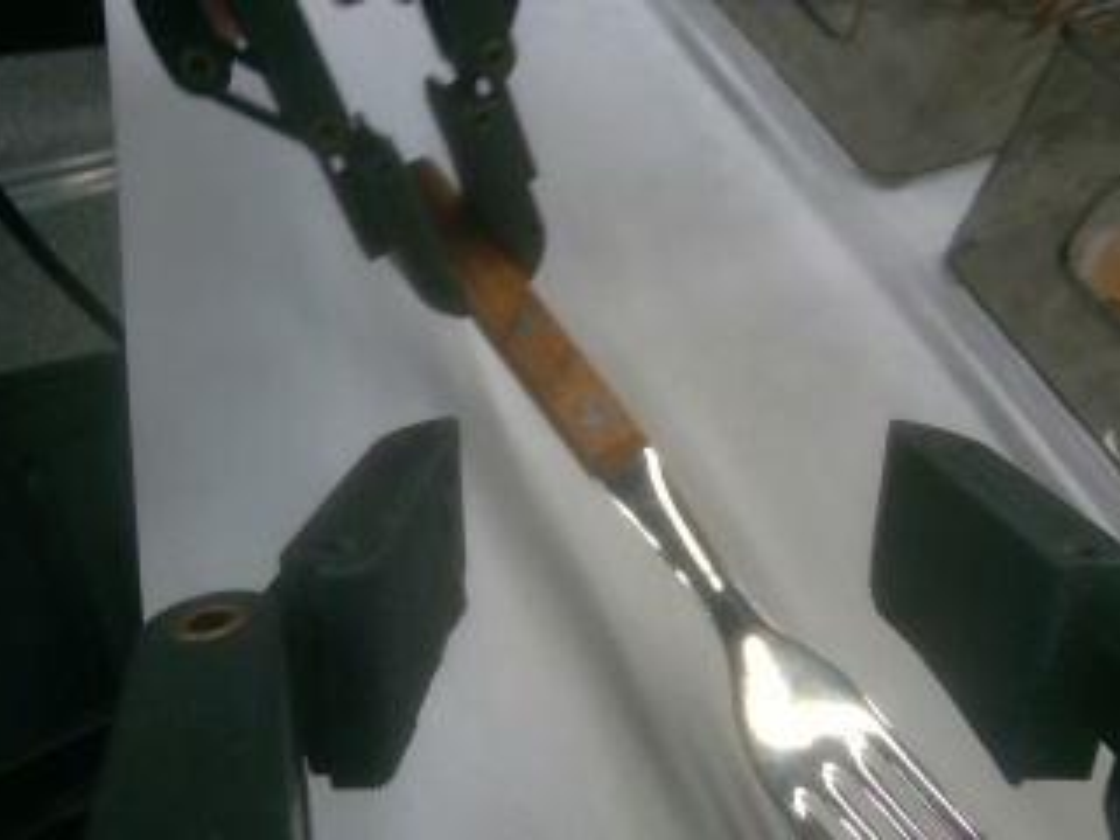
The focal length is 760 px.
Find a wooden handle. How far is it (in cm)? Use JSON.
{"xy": [589, 418], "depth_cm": 14.7}
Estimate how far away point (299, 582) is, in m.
0.07
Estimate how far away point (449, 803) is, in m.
0.16
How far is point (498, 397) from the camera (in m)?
0.21
